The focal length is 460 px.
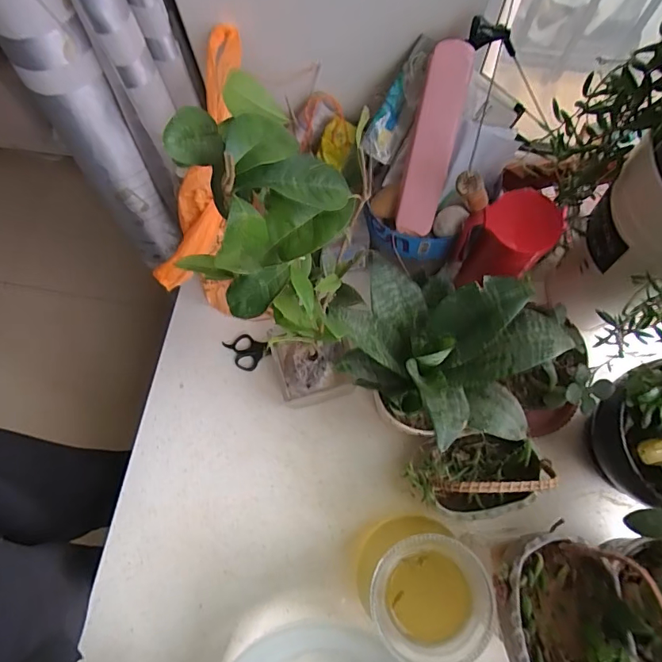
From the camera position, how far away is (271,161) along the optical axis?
0.27 metres

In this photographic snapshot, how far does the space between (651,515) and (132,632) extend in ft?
1.94

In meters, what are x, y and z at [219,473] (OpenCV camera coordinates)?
(-0.150, 0.191, 0.621)

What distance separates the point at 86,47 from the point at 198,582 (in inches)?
25.27

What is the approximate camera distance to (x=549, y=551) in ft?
1.45

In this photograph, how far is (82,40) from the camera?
1.661ft

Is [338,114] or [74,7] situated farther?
[338,114]

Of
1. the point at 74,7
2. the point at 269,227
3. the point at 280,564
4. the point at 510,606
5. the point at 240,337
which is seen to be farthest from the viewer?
the point at 240,337

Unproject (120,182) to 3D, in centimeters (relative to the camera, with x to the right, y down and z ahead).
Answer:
(-30.7, -21.5, 67.7)

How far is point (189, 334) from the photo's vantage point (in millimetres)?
683

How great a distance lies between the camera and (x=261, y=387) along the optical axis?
65.5 centimetres

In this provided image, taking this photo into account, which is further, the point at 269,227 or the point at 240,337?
the point at 240,337

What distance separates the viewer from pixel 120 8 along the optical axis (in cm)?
47.8

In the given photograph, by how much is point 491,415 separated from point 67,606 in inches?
19.61

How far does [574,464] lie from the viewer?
620 millimetres

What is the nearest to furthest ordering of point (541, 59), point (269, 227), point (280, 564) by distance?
point (269, 227) < point (280, 564) < point (541, 59)

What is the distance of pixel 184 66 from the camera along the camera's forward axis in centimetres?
59.1

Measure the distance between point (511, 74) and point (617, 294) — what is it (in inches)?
41.61

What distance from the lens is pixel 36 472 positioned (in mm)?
583

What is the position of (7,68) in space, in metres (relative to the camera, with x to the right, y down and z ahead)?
(-0.818, -0.663, 1.179)

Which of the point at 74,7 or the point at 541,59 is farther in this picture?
the point at 541,59

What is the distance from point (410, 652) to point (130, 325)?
4.210 ft

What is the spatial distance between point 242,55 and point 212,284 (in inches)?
11.38
